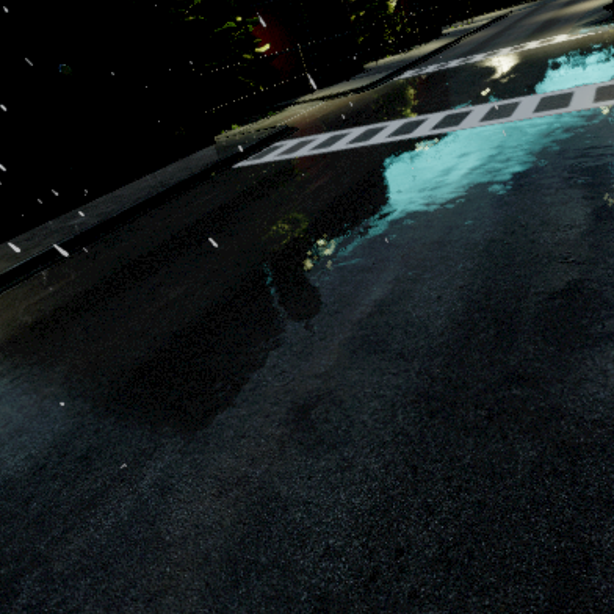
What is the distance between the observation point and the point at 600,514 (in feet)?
10.3

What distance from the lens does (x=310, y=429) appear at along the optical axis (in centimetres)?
465

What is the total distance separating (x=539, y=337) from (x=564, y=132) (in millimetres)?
7295

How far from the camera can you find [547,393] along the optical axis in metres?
4.09

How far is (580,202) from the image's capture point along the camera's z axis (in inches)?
270

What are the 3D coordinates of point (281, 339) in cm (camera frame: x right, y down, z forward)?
(-29, 36, 618)

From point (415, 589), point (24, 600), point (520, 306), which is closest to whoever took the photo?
point (415, 589)

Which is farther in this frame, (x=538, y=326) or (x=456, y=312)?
(x=456, y=312)

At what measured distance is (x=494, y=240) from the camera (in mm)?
6684

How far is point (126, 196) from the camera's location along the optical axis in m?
16.5

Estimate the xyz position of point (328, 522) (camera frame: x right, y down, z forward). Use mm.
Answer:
(167, 1519, 3774)

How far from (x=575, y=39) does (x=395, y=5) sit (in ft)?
102

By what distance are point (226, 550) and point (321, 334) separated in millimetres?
2664

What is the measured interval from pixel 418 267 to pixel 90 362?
4.69 metres

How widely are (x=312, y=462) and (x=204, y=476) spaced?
0.98 metres

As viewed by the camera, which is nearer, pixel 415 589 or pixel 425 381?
pixel 415 589

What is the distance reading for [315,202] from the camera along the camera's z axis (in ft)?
35.1

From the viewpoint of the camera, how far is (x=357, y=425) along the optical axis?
451cm

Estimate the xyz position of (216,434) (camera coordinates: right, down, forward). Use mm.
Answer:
(-840, 1188, 5024)

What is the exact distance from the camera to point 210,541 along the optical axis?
13.1 ft

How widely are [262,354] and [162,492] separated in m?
1.89

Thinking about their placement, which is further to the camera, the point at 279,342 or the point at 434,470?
the point at 279,342

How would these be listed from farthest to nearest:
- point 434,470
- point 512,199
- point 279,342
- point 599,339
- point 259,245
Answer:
point 259,245, point 512,199, point 279,342, point 599,339, point 434,470
